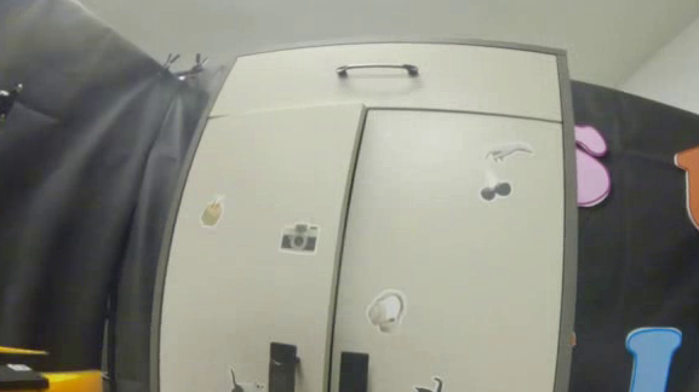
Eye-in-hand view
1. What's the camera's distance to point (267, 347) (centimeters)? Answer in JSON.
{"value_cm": 41.0}
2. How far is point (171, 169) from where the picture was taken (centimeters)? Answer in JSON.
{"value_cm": 81.4}
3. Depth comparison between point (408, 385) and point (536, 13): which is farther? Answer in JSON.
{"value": "point (536, 13)"}
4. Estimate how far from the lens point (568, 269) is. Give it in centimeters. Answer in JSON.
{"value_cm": 36.9}
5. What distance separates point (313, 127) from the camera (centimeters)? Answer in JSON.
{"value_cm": 51.8}
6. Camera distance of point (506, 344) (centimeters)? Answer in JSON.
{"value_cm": 35.0}
